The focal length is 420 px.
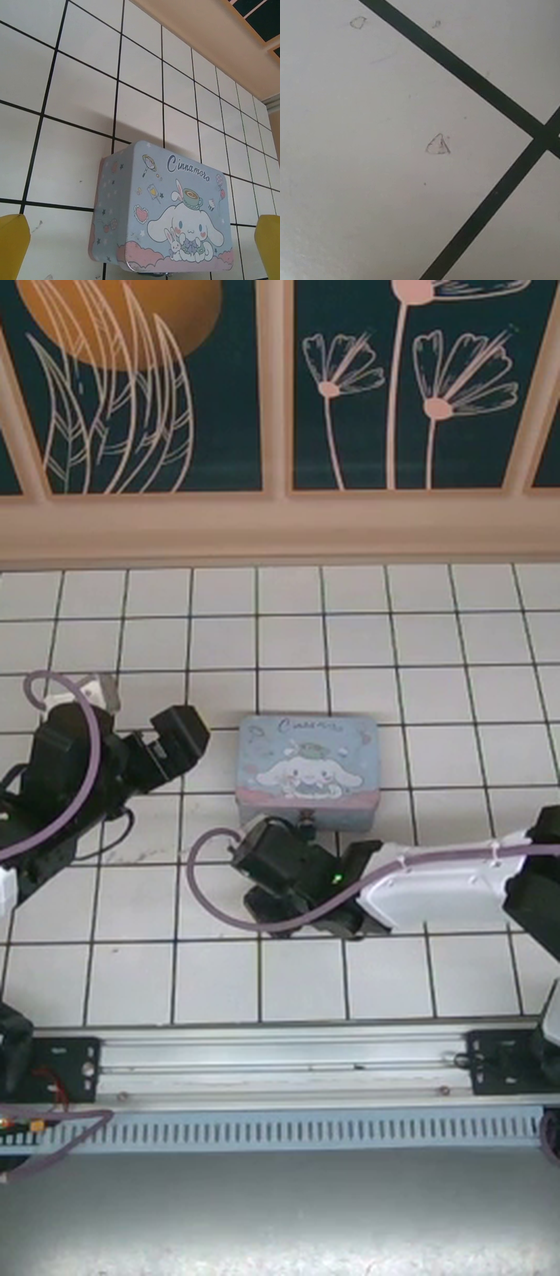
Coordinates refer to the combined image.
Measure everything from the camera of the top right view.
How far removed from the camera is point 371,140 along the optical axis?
99 mm

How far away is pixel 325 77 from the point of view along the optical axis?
0.103 m

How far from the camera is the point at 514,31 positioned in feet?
0.323

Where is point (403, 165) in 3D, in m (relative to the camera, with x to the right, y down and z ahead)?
(-0.004, 0.006, 0.097)

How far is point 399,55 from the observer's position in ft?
0.332

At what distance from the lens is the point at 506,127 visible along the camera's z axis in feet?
0.313

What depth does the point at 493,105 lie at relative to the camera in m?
0.097

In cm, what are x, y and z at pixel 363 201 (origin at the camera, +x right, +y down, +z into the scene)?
(-1.3, 1.4, 9.7)

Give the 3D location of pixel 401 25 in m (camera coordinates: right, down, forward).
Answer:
(-0.004, -0.027, 0.102)

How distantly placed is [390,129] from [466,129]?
0.058 feet

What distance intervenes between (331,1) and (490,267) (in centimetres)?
7.3

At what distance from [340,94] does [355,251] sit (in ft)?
0.120

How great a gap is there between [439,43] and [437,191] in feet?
0.114

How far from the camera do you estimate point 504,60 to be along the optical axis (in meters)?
0.098

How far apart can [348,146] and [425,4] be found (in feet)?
0.125

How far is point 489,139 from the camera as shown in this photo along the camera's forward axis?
0.096 m

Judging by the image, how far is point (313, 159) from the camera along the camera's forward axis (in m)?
0.100
